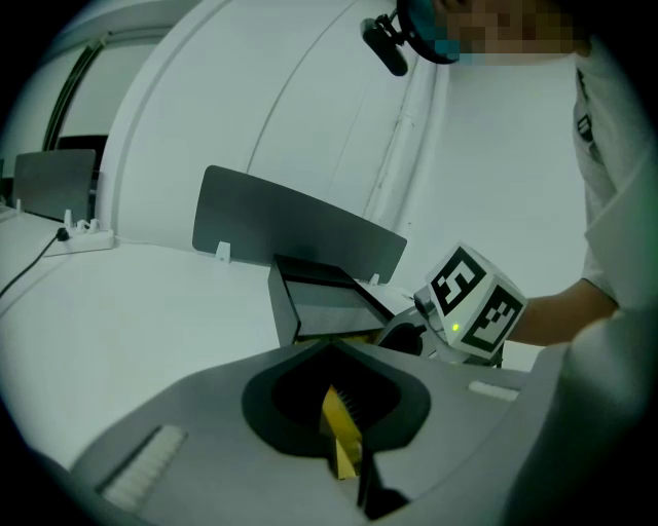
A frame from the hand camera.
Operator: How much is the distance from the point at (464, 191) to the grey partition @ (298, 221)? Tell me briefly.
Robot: Straight line: 836 millimeters.
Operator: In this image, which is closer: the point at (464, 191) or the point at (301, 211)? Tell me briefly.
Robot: The nearer one is the point at (301, 211).
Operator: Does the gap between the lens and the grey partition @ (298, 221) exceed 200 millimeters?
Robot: Yes.
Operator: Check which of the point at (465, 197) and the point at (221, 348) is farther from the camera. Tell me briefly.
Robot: The point at (465, 197).
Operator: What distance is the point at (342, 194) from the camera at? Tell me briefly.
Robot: 614 millimeters, roughly.
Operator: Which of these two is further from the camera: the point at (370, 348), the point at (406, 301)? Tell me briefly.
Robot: I think the point at (406, 301).
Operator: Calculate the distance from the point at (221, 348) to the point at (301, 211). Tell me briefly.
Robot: Around 390 millimeters, point to point.
